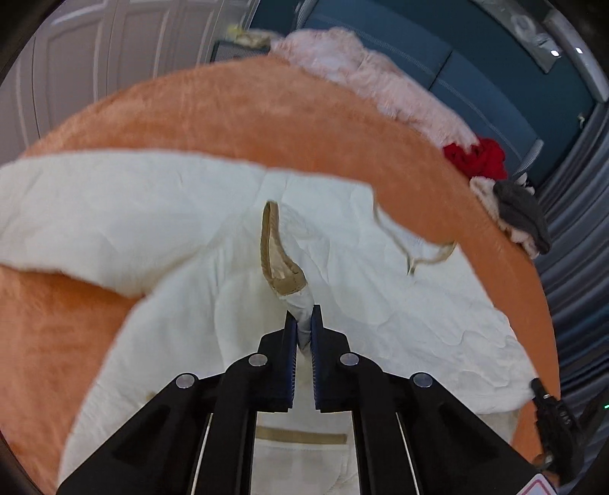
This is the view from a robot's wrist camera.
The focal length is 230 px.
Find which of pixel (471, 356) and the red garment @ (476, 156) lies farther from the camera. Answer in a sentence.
Ranking pixel (471, 356) and the red garment @ (476, 156) by depth, the farther comes out as the red garment @ (476, 156).
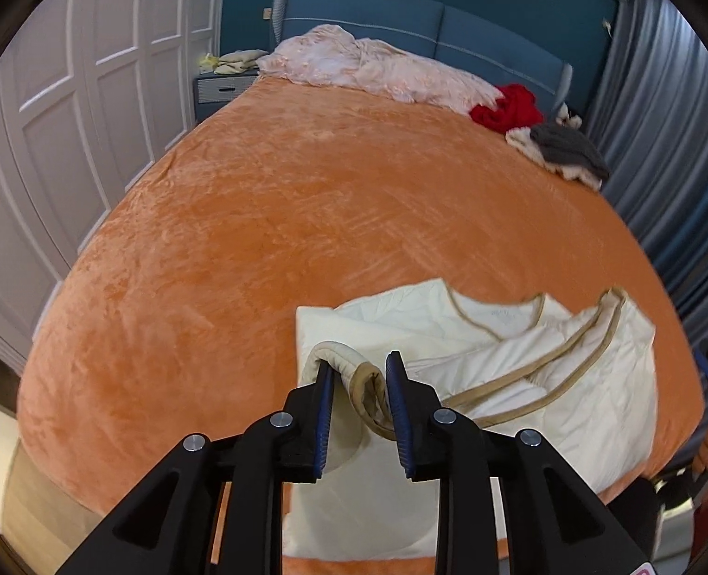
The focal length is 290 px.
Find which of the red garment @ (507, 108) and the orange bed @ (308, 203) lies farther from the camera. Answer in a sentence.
Ranking the red garment @ (507, 108) and the orange bed @ (308, 203) by depth, the farther comes out as the red garment.
